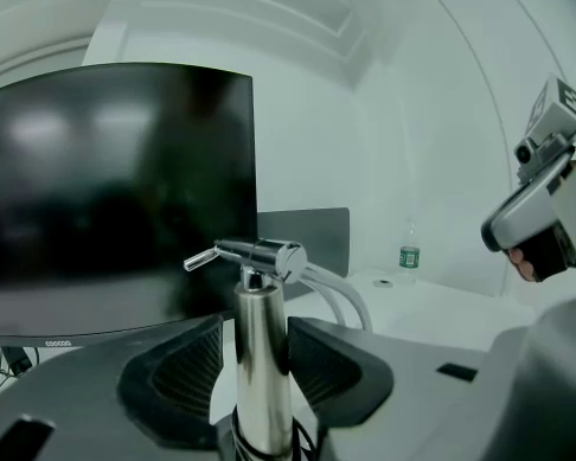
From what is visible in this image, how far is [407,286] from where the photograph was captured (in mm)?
547

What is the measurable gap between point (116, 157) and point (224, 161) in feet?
0.42

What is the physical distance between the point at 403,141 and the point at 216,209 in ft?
2.57

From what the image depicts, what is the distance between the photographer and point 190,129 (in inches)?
6.97

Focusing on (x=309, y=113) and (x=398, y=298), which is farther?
(x=309, y=113)

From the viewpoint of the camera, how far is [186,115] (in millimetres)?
171

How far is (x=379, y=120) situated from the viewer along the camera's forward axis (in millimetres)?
680

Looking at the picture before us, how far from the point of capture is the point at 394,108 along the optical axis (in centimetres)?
63.3

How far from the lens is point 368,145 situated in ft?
2.41

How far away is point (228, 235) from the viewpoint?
22.6cm

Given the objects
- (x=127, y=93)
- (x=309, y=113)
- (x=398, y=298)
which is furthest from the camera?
(x=309, y=113)

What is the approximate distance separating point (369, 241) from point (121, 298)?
33.69 inches

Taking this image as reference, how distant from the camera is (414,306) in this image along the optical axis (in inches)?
16.81

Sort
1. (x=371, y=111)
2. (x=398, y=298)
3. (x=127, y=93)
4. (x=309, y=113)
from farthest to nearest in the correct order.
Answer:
(x=371, y=111), (x=309, y=113), (x=398, y=298), (x=127, y=93)

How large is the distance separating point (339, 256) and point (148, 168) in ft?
1.79

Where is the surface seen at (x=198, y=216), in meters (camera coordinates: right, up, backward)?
(-0.108, 0.018, -0.199)

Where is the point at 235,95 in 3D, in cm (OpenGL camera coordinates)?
(-6.5, 18.6, -20.4)

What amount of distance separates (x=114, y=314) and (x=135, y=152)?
0.20 m

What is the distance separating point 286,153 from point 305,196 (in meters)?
0.14

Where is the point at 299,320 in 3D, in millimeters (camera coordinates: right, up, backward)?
(7, -46, -87)

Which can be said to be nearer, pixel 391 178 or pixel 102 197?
pixel 102 197

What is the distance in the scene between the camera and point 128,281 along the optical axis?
154 millimetres

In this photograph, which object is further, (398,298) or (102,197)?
(398,298)
